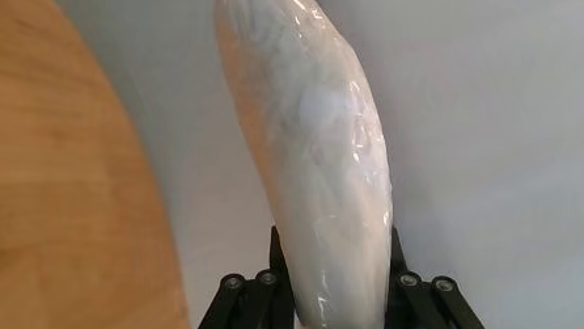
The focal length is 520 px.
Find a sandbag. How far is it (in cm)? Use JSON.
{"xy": [314, 168], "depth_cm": 14.1}
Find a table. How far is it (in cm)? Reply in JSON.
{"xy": [0, 181], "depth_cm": 36.4}
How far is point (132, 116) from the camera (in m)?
0.69
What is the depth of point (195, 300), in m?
0.59
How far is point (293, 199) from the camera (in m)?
0.14
